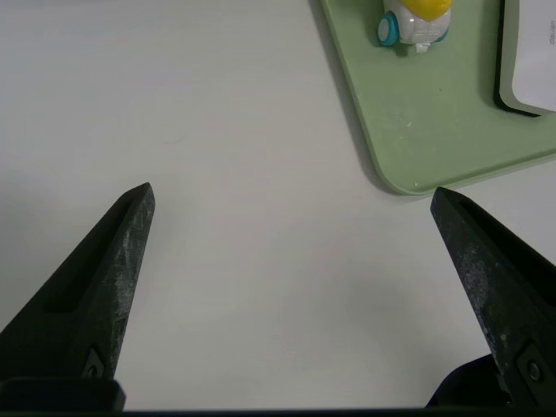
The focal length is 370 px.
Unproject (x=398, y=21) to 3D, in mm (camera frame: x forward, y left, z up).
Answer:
(312, -99, 155)

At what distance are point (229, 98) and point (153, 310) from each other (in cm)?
17.4

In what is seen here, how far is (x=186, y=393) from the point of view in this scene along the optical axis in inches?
10.32

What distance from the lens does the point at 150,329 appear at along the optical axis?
0.265 metres

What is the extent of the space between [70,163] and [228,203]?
12.1 cm

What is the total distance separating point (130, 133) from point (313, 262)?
0.571ft

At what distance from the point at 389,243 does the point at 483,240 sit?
0.217 meters

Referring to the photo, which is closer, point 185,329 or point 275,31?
point 185,329

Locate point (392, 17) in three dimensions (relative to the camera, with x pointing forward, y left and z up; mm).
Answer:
(312, -95, 158)

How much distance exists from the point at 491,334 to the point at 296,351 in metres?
0.206

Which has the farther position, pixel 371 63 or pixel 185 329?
pixel 371 63

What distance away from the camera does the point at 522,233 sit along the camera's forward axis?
0.331 metres

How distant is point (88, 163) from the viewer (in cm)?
27.5

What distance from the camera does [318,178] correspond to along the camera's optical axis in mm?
306

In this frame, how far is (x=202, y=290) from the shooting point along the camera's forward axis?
0.904ft

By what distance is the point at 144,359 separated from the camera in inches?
10.26

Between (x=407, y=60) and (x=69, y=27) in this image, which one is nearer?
(x=69, y=27)

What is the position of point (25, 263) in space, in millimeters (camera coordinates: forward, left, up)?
(256, 179, -39)

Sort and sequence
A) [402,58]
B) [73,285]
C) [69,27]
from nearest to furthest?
1. [73,285]
2. [69,27]
3. [402,58]

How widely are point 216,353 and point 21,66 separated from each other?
26.3cm

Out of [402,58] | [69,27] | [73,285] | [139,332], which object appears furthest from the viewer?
[402,58]

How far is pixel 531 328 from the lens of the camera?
7.8 centimetres

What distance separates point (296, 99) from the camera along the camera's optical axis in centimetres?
31.3
